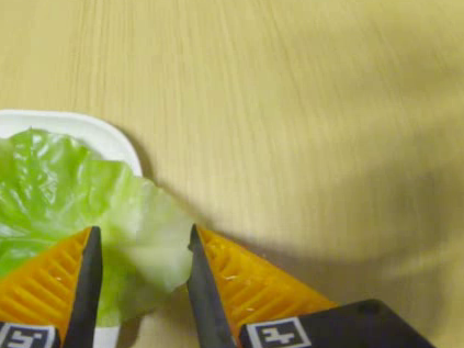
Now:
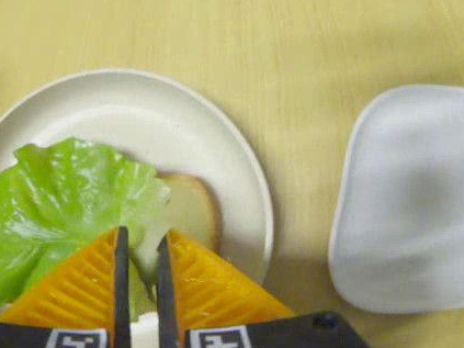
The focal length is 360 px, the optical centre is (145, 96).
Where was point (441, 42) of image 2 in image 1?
[80, 61]
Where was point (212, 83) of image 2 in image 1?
out of view
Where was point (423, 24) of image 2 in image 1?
[70, 45]
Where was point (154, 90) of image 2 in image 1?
out of view
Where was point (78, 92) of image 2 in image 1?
out of view
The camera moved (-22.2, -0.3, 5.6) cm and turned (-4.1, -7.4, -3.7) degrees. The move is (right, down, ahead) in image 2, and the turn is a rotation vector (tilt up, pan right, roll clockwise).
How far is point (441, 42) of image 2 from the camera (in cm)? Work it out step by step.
Match in image 1: (80, 61)
Lens distortion: too large to triangulate
Depth ≈ 19.0 cm
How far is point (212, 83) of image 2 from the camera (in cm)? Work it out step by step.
Match in image 1: out of view, so can't triangulate
Depth ≈ 24.1 cm
